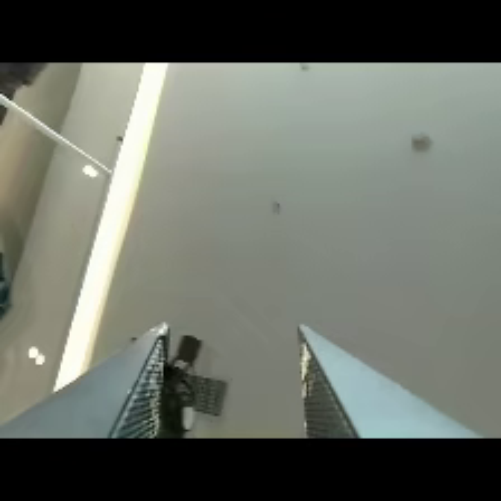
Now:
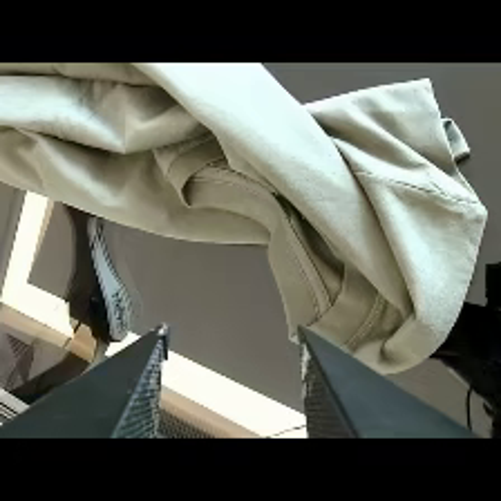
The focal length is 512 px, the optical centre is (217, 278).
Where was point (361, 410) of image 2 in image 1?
on the gripper
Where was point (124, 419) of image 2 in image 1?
on the gripper
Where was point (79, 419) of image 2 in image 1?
on the gripper
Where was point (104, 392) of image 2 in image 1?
on the gripper
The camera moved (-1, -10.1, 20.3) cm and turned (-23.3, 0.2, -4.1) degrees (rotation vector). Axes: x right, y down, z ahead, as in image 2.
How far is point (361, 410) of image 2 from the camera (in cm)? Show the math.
In image 1: it moves with the camera, so can't triangulate
Depth ≈ 11.0 cm
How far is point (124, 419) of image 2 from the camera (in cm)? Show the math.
In image 1: it moves with the camera, so can't triangulate
Depth ≈ 11.8 cm
